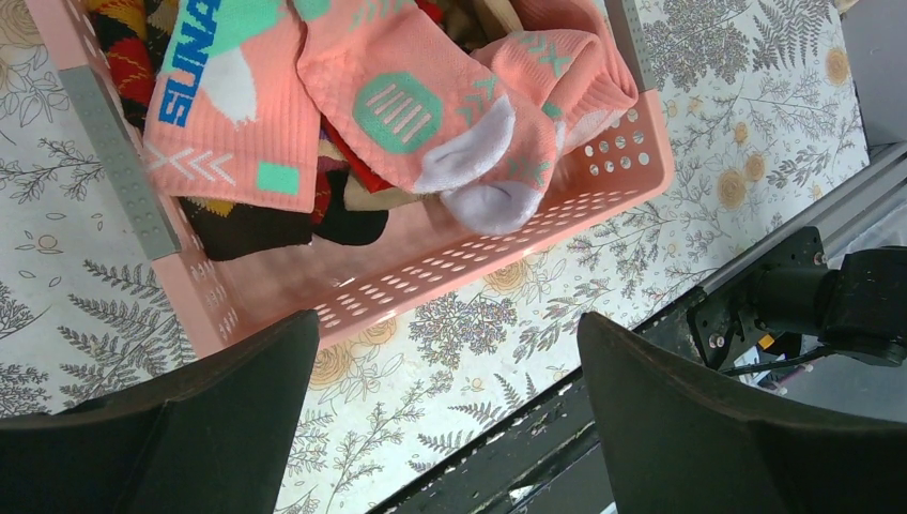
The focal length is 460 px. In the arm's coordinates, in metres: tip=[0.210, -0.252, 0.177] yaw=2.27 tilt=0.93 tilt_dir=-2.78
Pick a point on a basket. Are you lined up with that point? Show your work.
Basket: at (310, 278)
Spot straight below the gripper: (365, 291)
Gap right in the picture ≈ -0.025 m
Gap up in the picture ≈ 0.006 m
Picture right, in the arm's axes = (cos(yaw), sin(yaw)) = (cos(2.27), sin(2.27)) = (-0.644, 0.765)
Picture up, in the arm's axes = (-sin(yaw), cos(yaw)) = (-0.765, -0.644)
Move = gap right × picture right + gap up × picture up = -0.025 × (-0.644, 0.765) + 0.006 × (-0.765, -0.644) = (0.012, -0.023) m
Goal = tip + move = (0.210, -0.252) + (0.012, -0.023) = (0.222, -0.275) m
Distance to move = √(0.012² + (-0.023)²) = 0.026 m
Lined up (within 0.02 m)? 0.026 ≥ 0.02, so no
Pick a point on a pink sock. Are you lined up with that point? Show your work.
Pink sock: at (231, 133)
Spot straight below the gripper: (365, 291)
Gap right in the picture ≈ -0.068 m
Gap up in the picture ≈ 0.081 m
Picture right, in the arm's axes = (cos(yaw), sin(yaw)) = (cos(2.27), sin(2.27)) = (-0.644, 0.765)
Picture up, in the arm's axes = (-sin(yaw), cos(yaw)) = (-0.765, -0.644)
Move = gap right × picture right + gap up × picture up = -0.068 × (-0.644, 0.765) + 0.081 × (-0.765, -0.644) = (-0.018, -0.104) m
Goal = tip + move = (0.210, -0.252) + (-0.018, -0.104) = (0.192, -0.356) m
Distance to move = √((-0.018)² + (-0.104)²) = 0.106 m
Lined up (within 0.02 m)? 0.106 ≥ 0.02, so no
